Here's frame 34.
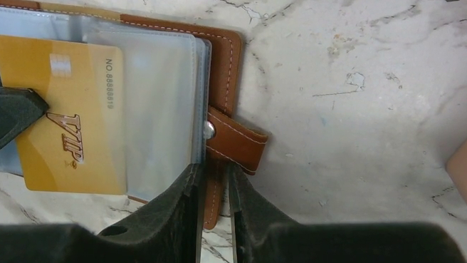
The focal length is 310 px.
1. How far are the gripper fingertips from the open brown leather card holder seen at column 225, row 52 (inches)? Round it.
2
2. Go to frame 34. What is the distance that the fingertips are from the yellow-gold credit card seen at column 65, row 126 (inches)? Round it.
3
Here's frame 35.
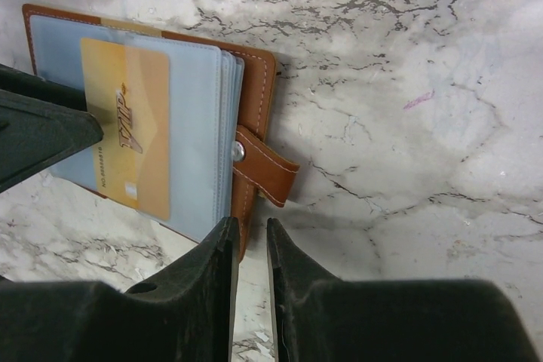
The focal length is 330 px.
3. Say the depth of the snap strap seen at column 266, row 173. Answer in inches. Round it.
5
